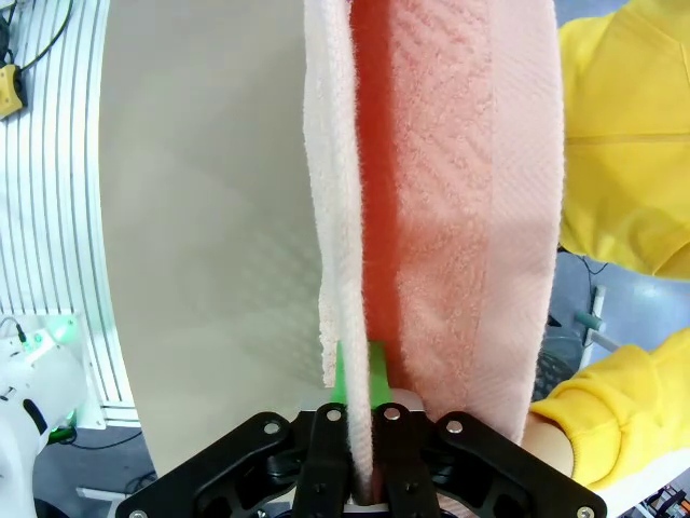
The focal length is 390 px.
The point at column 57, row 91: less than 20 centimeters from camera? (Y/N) N
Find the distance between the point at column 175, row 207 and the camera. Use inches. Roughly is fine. 17 inches.
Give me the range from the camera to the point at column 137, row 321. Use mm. 460 millimeters.
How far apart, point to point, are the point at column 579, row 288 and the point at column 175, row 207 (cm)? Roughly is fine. roughly 184 centimeters
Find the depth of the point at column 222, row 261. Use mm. Roughly 465 millimeters.
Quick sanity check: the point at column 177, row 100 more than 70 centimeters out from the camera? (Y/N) N
